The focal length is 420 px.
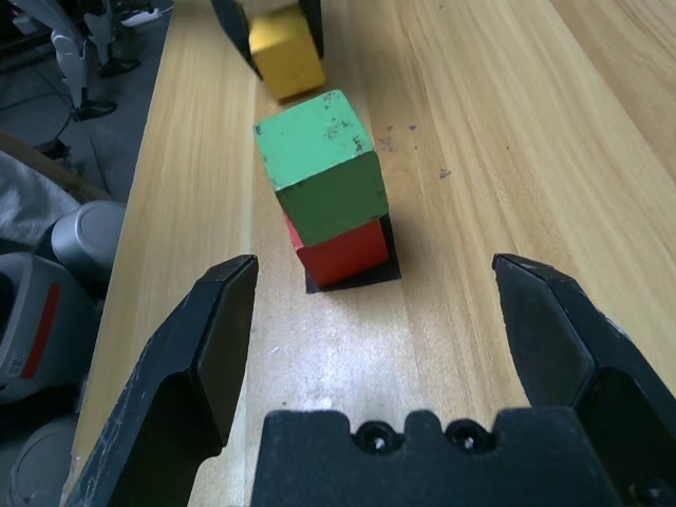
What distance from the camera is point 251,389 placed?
0.193 meters

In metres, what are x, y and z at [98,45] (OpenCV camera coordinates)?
(-1.075, -0.960, 1.892)

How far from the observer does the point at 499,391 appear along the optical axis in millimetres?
169

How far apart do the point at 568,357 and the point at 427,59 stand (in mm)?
260

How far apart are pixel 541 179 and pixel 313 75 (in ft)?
0.535

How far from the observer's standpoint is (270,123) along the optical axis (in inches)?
6.70

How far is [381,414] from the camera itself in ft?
0.572

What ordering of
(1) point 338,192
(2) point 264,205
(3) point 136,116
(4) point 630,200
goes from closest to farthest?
(1) point 338,192
(4) point 630,200
(2) point 264,205
(3) point 136,116

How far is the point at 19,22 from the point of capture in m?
2.151

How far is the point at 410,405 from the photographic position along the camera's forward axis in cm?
17.4

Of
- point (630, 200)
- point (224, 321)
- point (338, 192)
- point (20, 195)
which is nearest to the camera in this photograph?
point (224, 321)

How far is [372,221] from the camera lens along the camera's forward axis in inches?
7.18

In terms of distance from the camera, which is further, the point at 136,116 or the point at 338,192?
the point at 136,116

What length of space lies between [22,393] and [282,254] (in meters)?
0.309

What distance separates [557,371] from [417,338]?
101 mm

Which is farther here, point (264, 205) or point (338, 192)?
point (264, 205)

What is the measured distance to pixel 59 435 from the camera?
1.121ft

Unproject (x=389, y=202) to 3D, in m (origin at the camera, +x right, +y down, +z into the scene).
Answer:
(0.032, -0.029, 0.232)

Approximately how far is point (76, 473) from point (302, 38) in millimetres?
270

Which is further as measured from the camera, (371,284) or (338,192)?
(371,284)

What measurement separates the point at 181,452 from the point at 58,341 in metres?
0.395

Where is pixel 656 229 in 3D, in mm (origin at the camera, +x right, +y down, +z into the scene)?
(150, -11, 189)

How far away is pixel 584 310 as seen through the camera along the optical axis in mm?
89
